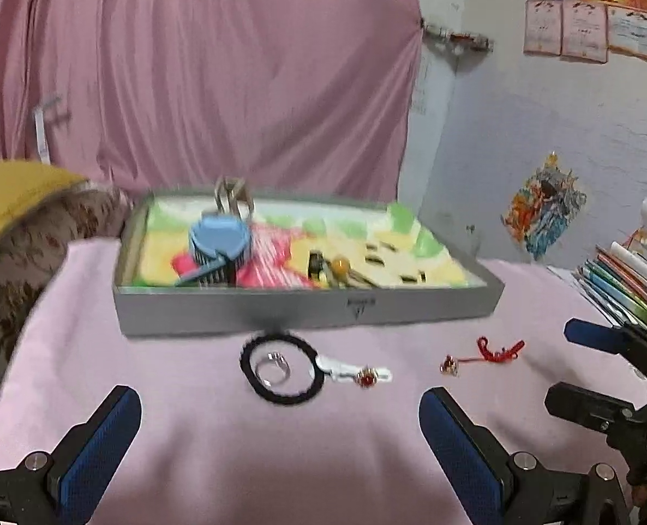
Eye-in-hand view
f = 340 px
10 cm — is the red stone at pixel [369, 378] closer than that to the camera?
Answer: no
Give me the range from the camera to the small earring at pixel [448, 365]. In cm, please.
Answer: 23.1 cm from the camera.
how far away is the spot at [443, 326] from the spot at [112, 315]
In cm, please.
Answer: That's roughly 27.1 cm.
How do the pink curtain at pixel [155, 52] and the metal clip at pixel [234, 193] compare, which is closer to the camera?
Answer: The metal clip is nearer.
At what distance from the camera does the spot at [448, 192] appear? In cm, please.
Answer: 150.4 cm.
